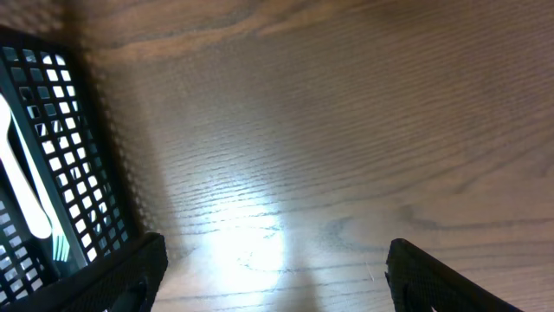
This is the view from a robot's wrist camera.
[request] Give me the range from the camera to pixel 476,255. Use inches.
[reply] approx. 11.1 in
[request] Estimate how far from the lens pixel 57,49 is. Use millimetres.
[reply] approx. 219 mm
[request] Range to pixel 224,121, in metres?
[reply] approx. 0.252 m
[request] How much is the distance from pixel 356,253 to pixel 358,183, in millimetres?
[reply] approx. 76 mm
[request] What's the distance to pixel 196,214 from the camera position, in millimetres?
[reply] approx. 278 mm
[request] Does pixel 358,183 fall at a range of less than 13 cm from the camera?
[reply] no
